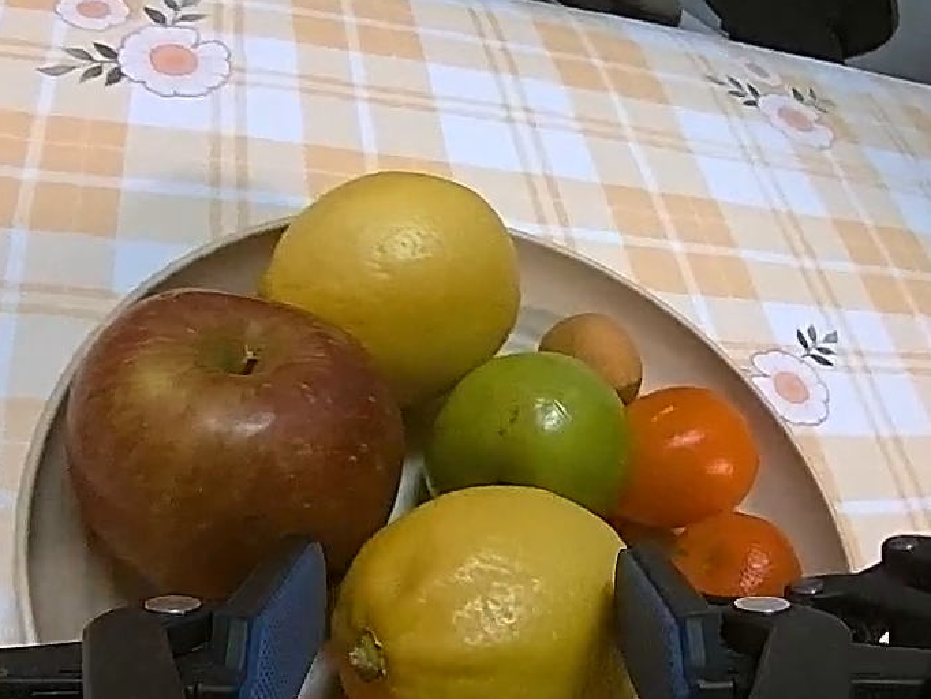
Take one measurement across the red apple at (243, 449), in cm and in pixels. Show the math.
Actual size ≈ 6.3 cm
Endpoints: (64, 422), (400, 473)
Size in pixels = √((400 - 64)² + (473 - 422)²) = 340 px
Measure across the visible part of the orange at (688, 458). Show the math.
Actual size ≈ 3.5 cm
Endpoints: (679, 527), (699, 388)
Size in pixels = √((699 - 679)² + (527 - 388)²) = 140 px
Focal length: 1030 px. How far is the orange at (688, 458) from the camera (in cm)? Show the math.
Distance from the camera = focal length × actual size / size in pixels = 1030 × 3.5 / 140 = 25.8 cm
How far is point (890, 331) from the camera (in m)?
0.357
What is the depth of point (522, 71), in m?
0.385
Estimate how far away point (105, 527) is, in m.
0.178
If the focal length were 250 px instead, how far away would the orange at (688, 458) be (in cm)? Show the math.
Distance from the camera = focal length × actual size / size in pixels = 250 × 3.5 / 140 = 6.2 cm
